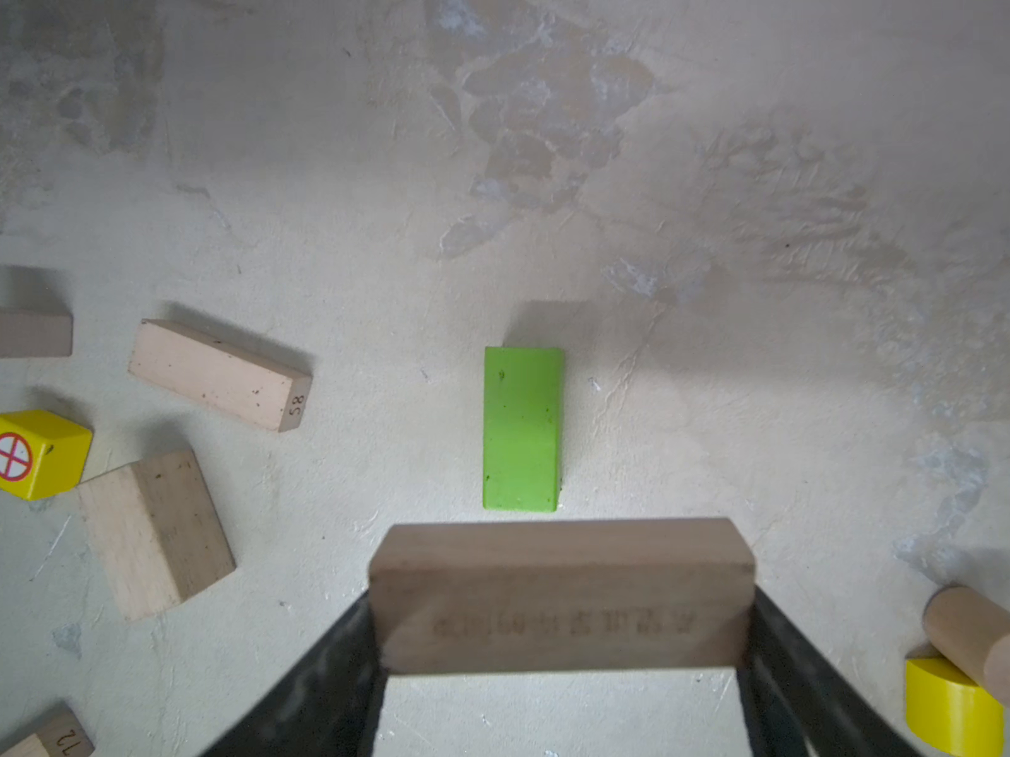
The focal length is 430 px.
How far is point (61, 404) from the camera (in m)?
0.21
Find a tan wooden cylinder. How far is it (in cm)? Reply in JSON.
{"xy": [992, 648], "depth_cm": 16.1}
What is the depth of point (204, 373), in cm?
18.9
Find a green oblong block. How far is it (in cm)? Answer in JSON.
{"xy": [522, 429], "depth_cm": 16.6}
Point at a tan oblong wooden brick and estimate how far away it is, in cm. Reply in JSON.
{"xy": [563, 597], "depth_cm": 8.4}
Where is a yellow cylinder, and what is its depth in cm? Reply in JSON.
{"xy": [952, 708], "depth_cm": 17.6}
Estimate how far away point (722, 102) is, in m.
0.18
